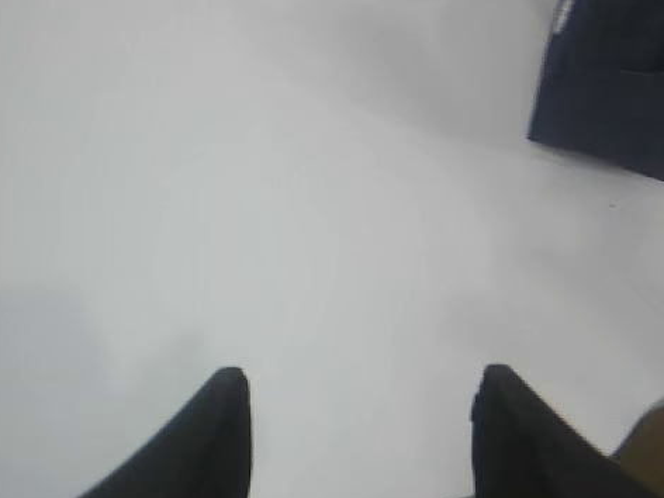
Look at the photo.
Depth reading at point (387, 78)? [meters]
About 0.54 m
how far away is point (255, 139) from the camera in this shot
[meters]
About 0.51 m
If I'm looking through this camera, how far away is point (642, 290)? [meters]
About 0.43 m
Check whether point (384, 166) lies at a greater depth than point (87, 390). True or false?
True
